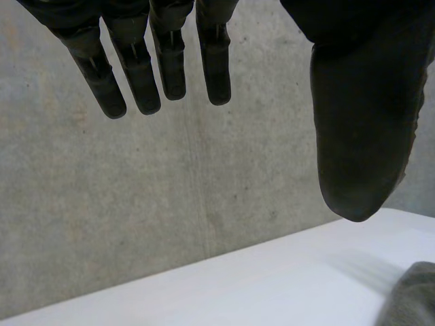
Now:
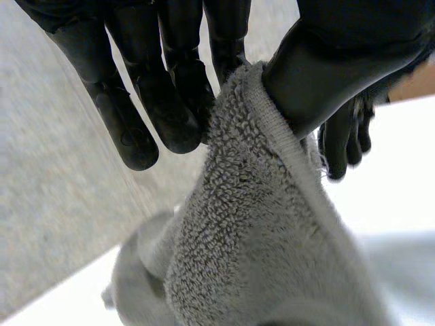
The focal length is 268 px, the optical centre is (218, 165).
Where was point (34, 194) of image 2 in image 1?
[127, 204]
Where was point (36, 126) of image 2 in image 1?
[148, 149]
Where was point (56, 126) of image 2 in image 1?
[162, 153]
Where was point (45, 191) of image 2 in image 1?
[135, 203]
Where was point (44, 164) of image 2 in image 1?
[143, 181]
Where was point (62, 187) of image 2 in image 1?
[149, 204]
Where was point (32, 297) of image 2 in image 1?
[96, 287]
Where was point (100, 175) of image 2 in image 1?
[181, 203]
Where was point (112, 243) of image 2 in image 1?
[169, 265]
